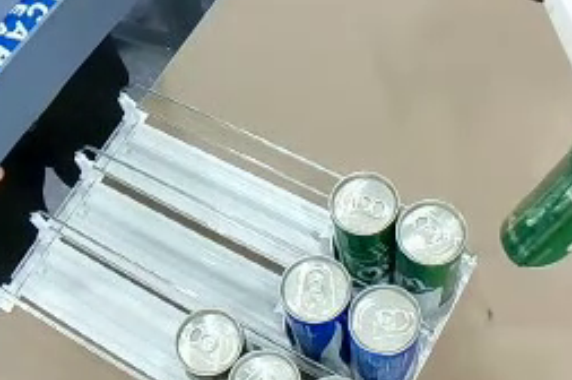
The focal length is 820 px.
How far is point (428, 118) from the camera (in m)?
0.782
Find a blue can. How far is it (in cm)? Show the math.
Location: (387, 311)
Edge pixels: (351, 341), (417, 341)
Apparent size = 417 - 351 = 66 px
True size: about 4.6 cm
Distance = focal length * true size / apparent size = 820 * 4.6 / 66 = 57.2 cm
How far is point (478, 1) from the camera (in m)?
0.833
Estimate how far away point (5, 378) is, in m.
0.725
